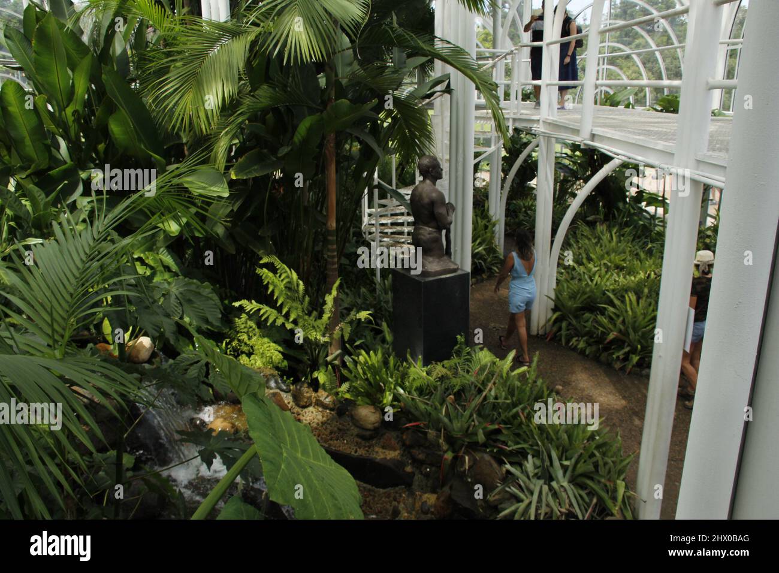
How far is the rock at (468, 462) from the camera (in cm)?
452.3
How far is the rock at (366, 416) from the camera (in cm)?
499.2
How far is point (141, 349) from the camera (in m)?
4.969
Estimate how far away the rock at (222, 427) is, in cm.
473.8
